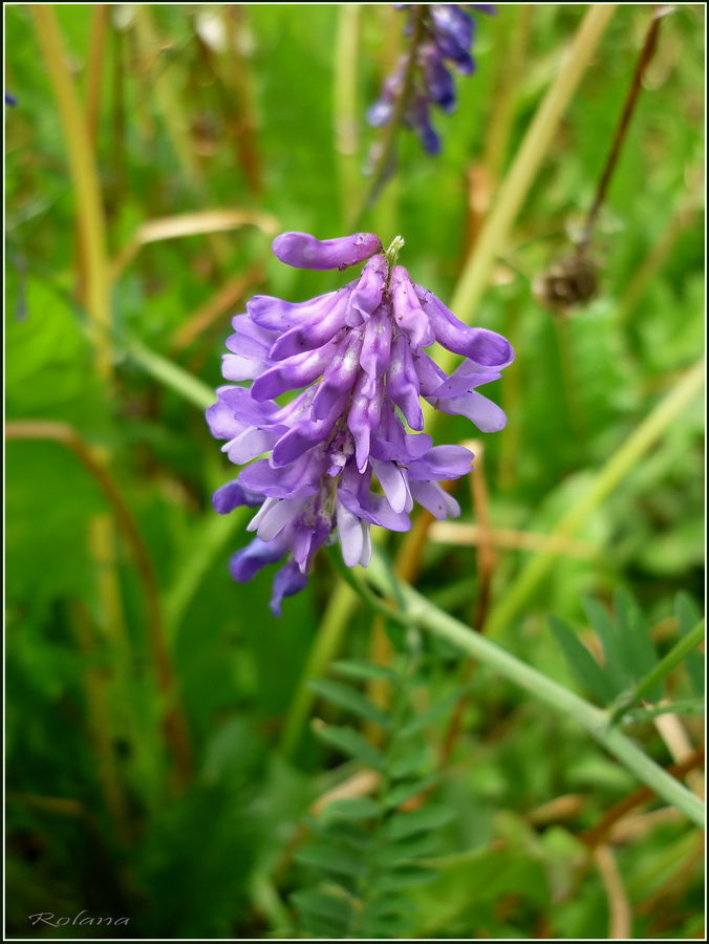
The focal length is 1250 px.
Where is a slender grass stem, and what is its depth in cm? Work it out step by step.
Position in the image: (144, 575)
Edge pixels: (65, 424), (188, 773)
Span in the image = sqrt((188 - 65)^2 + (773 - 424)^2) = 370 px
Real span: about 5.0 cm
Distance = focal length * real span / span in the image = 1250 * 5.0 / 370 = 16.9 cm
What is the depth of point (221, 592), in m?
0.19
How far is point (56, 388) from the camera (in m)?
0.17
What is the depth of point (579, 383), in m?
0.20
